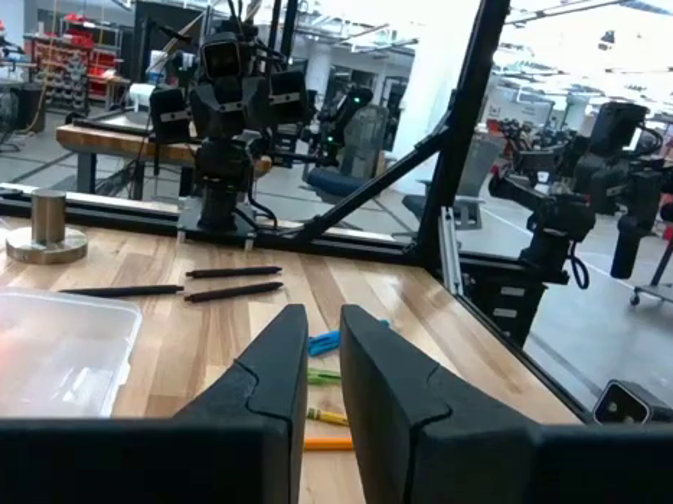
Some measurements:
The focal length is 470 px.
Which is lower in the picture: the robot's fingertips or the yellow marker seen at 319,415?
The yellow marker seen at 319,415 is lower in the picture.
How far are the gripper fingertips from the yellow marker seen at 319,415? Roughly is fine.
It measures 30 cm.
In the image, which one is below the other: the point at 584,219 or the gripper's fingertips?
In the image, the gripper's fingertips are below the point at 584,219.
